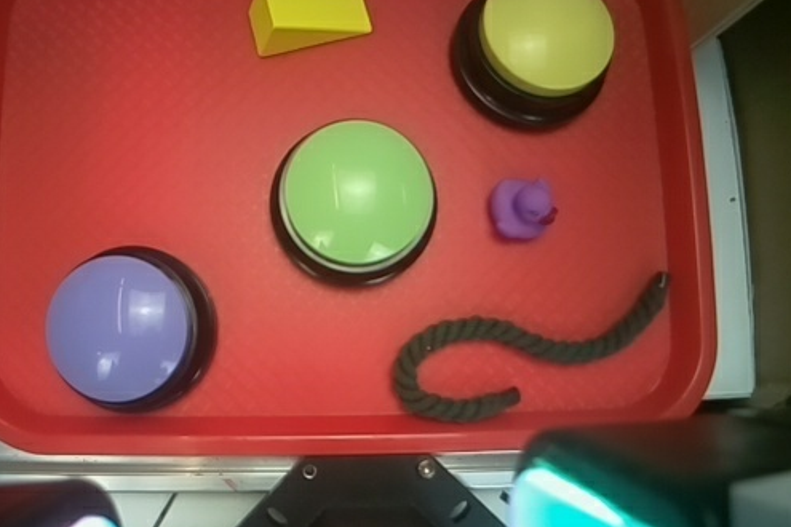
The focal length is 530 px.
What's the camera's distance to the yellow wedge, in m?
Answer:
Around 0.278 m
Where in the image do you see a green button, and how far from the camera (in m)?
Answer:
(353, 195), 0.252 m
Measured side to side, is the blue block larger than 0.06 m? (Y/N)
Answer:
I don't see a blue block.
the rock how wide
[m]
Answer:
This photo doesn't show any rock.
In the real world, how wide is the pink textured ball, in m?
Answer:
There isn't a pink textured ball in this view.
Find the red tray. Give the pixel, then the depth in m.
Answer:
(0, 171), 0.282 m
